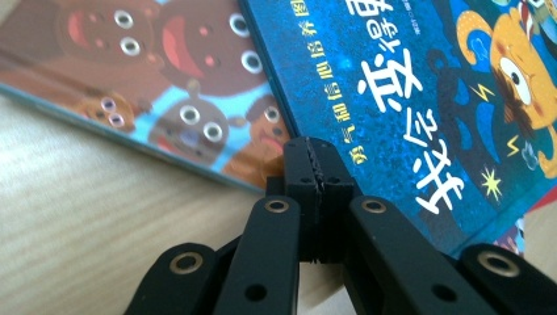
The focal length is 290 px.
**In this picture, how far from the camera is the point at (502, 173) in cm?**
15.6 centimeters

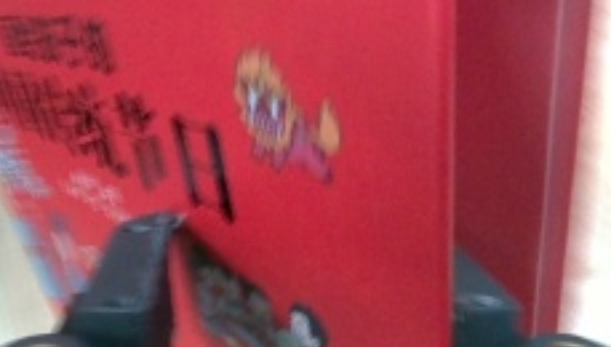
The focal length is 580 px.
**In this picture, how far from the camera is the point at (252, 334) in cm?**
10.1 centimeters

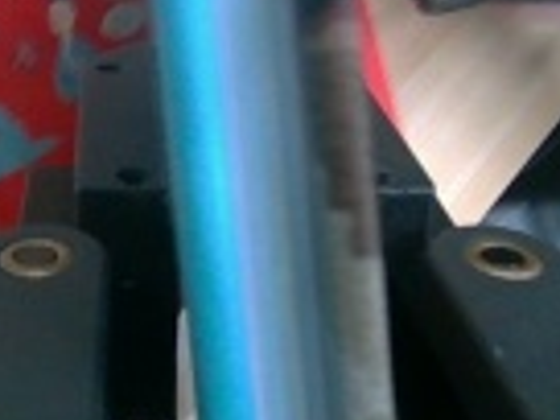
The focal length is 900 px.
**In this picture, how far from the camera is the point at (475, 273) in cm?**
7.7 centimeters

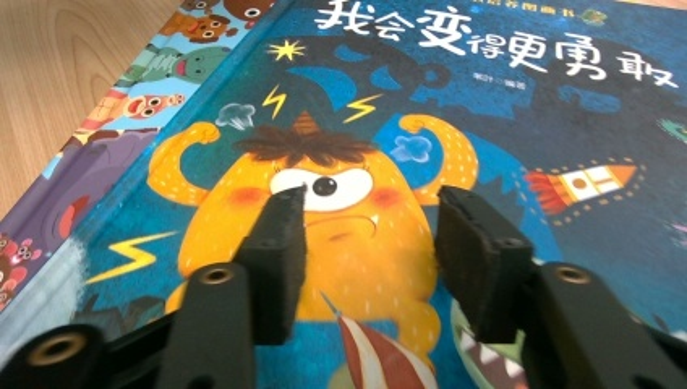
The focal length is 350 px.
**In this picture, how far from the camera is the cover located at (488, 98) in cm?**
14.8 centimeters

